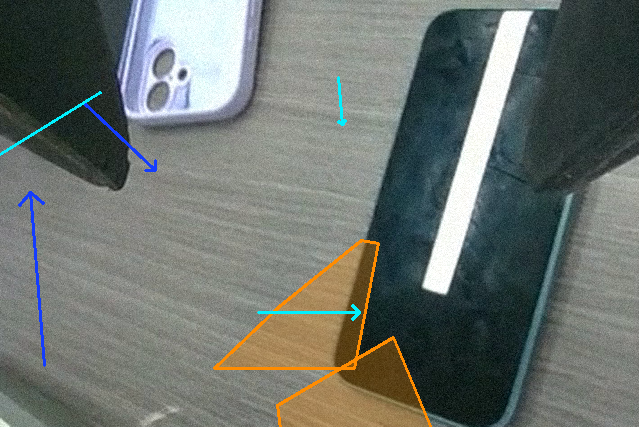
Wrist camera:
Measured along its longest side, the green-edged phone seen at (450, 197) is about 14 cm.
